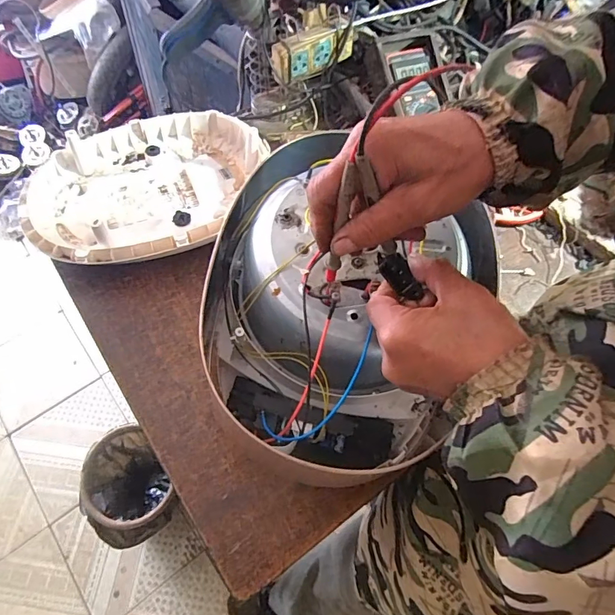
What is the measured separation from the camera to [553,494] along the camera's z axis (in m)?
0.234

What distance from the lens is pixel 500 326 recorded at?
0.914ft

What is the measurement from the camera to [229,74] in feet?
3.183

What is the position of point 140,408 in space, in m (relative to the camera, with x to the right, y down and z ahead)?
(-0.189, 0.113, 0.470)

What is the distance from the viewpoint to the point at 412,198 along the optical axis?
26.5 cm

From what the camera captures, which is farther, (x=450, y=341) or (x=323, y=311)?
(x=323, y=311)

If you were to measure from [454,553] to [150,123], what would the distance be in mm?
703

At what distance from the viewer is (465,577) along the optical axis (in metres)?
0.460

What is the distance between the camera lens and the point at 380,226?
276 mm

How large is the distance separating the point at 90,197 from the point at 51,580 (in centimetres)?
96.7

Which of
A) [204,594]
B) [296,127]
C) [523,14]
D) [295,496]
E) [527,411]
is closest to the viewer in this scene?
[527,411]

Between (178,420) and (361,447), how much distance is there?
0.203 metres

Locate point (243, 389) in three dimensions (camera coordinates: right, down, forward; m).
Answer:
(-0.067, 0.083, 0.434)

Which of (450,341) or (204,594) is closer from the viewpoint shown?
(450,341)

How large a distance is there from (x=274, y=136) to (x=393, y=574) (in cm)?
67.4

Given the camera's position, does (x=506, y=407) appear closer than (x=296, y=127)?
Yes

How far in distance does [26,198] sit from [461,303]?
570 mm

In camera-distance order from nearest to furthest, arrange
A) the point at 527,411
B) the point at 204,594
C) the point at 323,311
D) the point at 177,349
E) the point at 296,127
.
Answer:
1. the point at 527,411
2. the point at 323,311
3. the point at 177,349
4. the point at 296,127
5. the point at 204,594

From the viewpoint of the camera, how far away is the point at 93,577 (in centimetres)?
100.9

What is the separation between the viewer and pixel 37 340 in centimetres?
134.4

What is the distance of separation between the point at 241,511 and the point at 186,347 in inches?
7.72

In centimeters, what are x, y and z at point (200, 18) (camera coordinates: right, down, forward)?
(-14.2, -38.1, 55.9)

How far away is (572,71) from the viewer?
0.251 m
